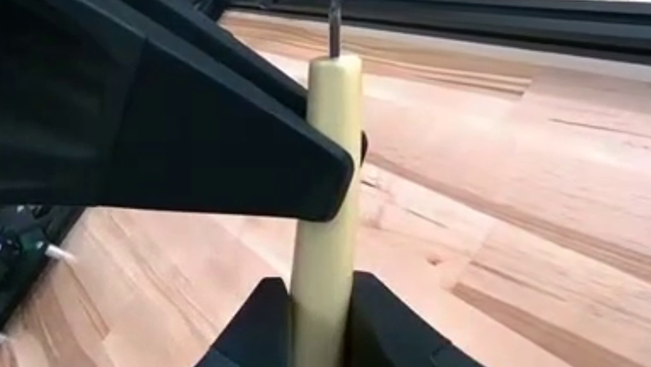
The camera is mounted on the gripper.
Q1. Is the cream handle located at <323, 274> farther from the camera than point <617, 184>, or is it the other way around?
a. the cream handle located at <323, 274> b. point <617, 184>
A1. b

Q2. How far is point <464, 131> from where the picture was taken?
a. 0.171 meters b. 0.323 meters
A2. b

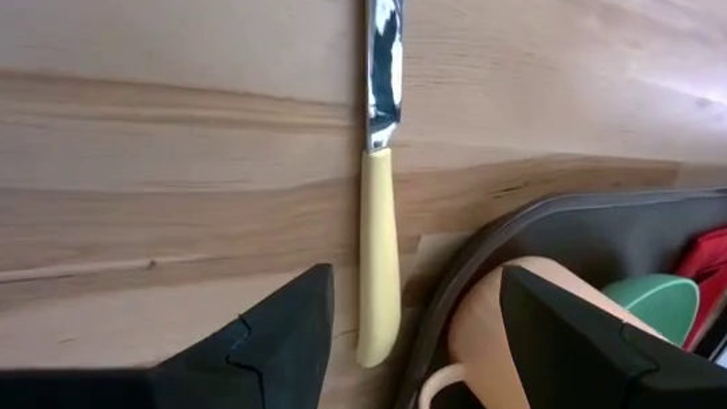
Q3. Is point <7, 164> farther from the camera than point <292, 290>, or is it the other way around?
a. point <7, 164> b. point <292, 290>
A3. a

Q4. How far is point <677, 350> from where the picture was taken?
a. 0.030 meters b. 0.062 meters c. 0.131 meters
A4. b

